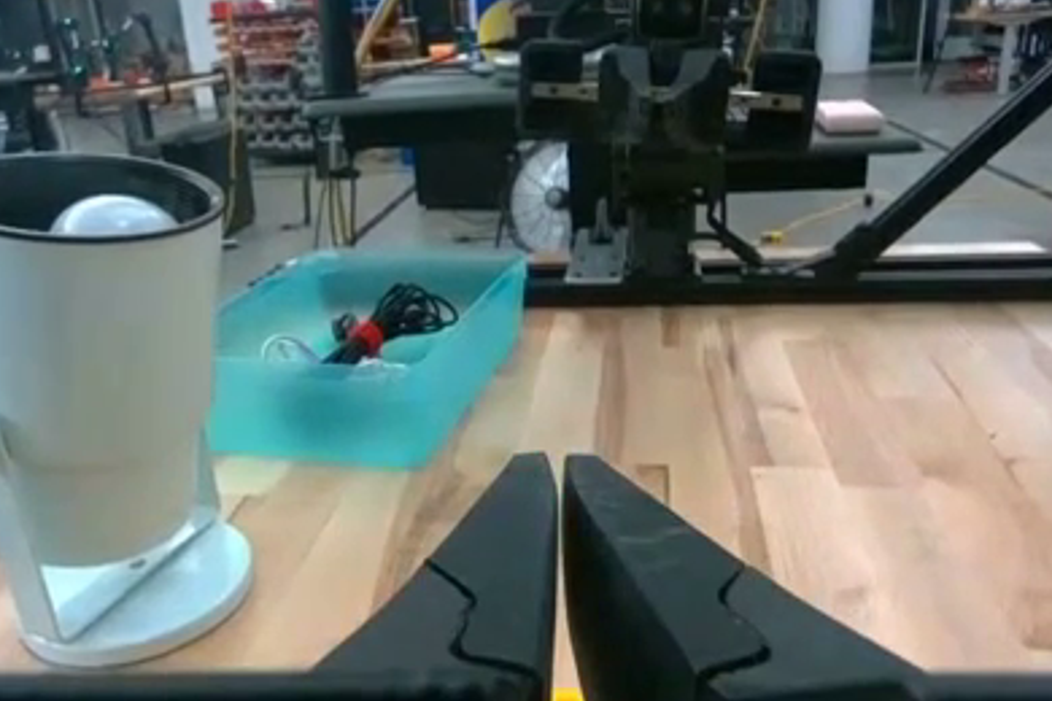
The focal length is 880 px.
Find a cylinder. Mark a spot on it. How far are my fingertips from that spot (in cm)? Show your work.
Where the fingertips would meet: at (558, 493), depth ≈ 11.0 cm
Cylinder: at (76, 314), depth ≈ 31.4 cm
Forward = object depth - fingertip depth = 31.4 - 11.0 = 20.4 cm
Right of the fingertips ≈ -15.5 cm
Down from the fingertips ≈ -2.9 cm
Total distance = √(forward² + right² + down²) = √(20.4² + (-15.5)² + (-2.9)²) = 25.8 cm
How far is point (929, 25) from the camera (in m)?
3.336
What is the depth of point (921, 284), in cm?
54.4
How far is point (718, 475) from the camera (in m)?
0.387
